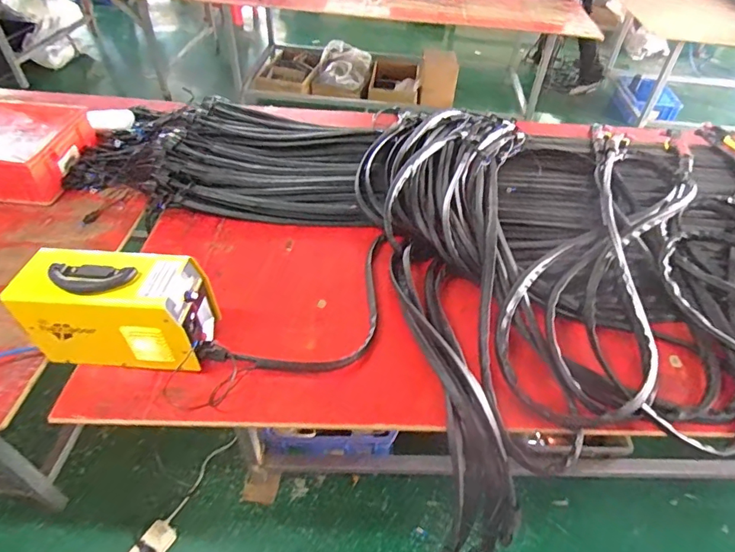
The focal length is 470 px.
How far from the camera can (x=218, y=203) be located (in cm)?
129.2

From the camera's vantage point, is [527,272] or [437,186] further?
[437,186]

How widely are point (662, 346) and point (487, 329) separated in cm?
44.4

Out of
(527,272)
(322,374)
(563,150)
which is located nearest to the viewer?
(322,374)

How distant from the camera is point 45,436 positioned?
5.167 ft

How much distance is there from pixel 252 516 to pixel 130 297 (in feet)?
3.150

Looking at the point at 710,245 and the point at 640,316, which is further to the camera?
the point at 710,245

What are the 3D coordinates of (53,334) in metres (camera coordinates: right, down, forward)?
(-0.571, 0.102, 0.896)

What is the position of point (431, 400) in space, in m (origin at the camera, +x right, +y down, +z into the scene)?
(0.130, 0.245, 0.958)

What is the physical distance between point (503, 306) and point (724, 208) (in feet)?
2.638

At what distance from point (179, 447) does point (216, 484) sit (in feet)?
0.564

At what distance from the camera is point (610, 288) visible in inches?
45.37

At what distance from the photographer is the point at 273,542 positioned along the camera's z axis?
4.837 ft

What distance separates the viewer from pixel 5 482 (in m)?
1.458

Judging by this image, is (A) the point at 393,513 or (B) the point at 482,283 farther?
(A) the point at 393,513

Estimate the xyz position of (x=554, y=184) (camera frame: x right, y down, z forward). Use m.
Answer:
(0.572, -0.283, 1.376)

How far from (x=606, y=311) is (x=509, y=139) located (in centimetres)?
64.8

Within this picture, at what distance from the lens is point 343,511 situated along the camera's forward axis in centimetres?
152.3

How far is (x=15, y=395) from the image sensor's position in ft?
3.058

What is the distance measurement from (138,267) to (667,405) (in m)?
1.039

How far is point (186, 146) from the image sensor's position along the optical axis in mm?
1326

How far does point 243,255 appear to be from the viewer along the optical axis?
120.8cm

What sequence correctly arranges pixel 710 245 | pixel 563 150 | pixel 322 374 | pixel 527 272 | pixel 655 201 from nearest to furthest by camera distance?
1. pixel 322 374
2. pixel 527 272
3. pixel 710 245
4. pixel 655 201
5. pixel 563 150
